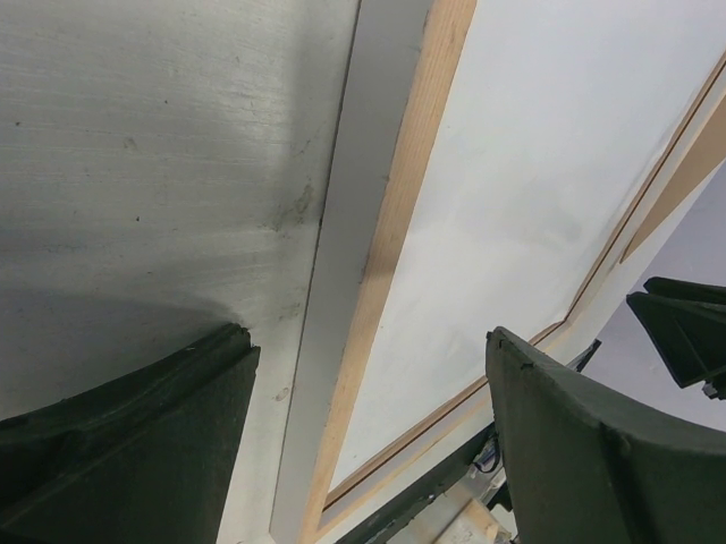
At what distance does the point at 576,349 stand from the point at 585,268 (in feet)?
1.153

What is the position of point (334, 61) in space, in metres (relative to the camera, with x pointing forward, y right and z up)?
(0.114, -0.007, 0.049)

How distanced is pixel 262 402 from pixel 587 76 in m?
0.193

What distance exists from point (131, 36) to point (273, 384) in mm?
128

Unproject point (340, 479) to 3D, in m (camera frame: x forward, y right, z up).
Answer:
(0.278, -0.012, -0.119)

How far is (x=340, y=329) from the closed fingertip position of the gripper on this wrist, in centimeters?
1.1

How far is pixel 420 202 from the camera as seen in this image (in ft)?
0.572

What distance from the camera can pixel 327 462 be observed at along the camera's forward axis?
206mm

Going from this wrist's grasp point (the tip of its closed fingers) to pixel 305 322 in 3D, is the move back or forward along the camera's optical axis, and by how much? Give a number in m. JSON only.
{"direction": "forward", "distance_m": 0.019}

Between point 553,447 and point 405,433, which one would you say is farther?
point 405,433

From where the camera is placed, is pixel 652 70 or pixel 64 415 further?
pixel 652 70

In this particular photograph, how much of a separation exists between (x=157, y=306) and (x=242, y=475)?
115mm

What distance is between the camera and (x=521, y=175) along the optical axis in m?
0.222

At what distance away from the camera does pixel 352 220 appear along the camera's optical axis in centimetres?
13.6

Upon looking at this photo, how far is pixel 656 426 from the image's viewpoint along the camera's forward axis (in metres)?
0.072

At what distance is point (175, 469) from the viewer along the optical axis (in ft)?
0.319

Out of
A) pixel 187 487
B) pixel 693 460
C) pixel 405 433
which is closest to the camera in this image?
pixel 693 460

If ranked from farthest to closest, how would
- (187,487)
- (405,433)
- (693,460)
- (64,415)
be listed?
1. (405,433)
2. (187,487)
3. (64,415)
4. (693,460)

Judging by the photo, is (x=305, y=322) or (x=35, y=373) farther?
(x=305, y=322)

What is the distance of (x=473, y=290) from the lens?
266 mm

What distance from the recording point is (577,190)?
29.1cm

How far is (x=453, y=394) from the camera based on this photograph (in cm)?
35.3

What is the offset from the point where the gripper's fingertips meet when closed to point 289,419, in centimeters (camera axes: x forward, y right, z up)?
(5.2, -3.1, -4.2)

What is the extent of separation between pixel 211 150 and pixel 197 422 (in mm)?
59

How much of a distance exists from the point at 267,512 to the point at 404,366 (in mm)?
102

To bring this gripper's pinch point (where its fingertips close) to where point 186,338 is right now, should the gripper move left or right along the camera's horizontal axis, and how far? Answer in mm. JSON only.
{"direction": "left", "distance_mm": 49}

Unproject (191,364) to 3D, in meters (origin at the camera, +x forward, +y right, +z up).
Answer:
(0.108, -0.037, -0.020)
